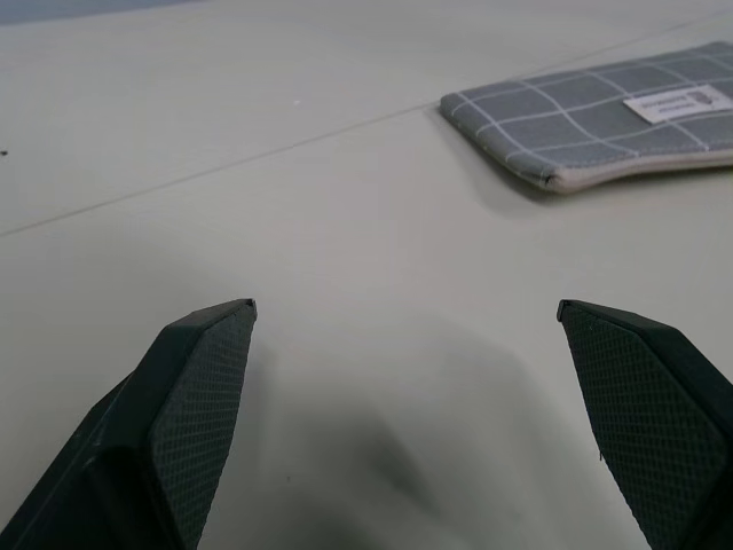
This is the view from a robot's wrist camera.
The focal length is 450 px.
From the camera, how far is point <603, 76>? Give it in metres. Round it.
0.27 metres
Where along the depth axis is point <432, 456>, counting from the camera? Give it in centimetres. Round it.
12 centimetres
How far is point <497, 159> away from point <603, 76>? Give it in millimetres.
115 millimetres
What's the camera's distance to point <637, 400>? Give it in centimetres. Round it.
7 centimetres
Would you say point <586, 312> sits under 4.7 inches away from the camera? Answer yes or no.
yes
